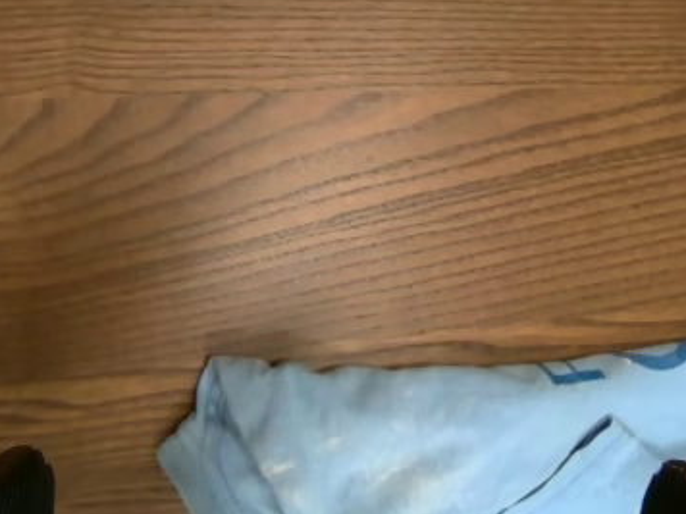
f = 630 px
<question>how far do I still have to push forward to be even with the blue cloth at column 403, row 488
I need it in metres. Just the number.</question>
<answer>0.140</answer>
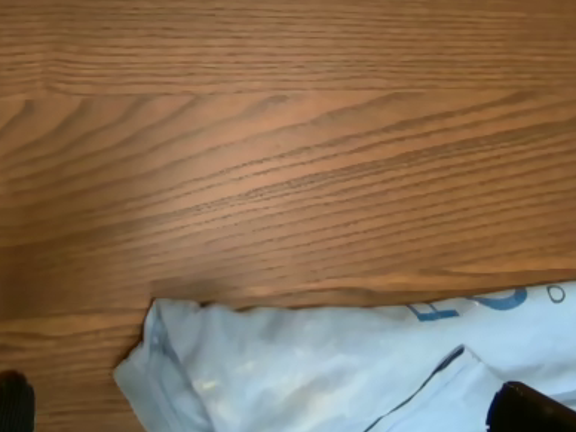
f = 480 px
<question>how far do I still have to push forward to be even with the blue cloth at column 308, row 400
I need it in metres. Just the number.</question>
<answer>0.140</answer>
